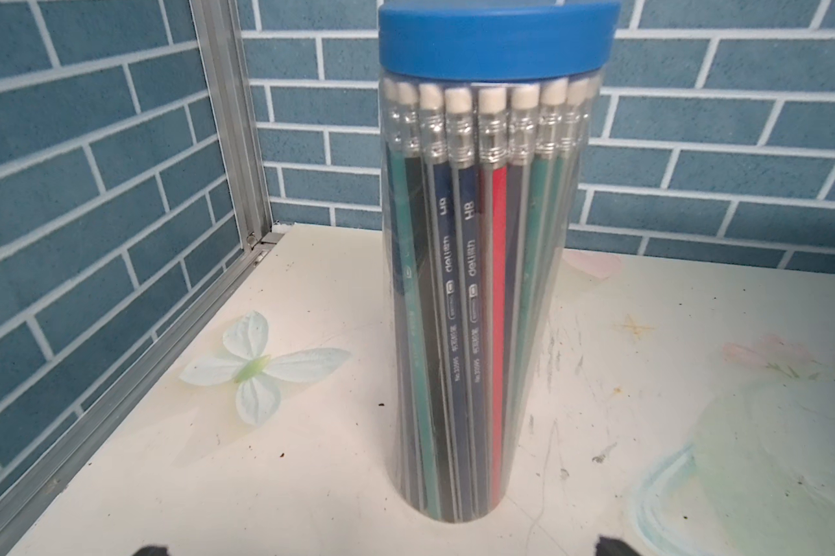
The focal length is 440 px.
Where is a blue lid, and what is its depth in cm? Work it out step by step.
Position in the image: (464, 37)
Edges: (379, 38), (612, 38)
Apparent size = 612 − 379 = 233 px
Physical size ≈ 6.0 cm
Depth = focal length × physical size / apparent size = 440 × 6.0 / 233 = 11.3 cm
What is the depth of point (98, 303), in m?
0.351
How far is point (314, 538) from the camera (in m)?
0.216
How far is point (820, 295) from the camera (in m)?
0.361
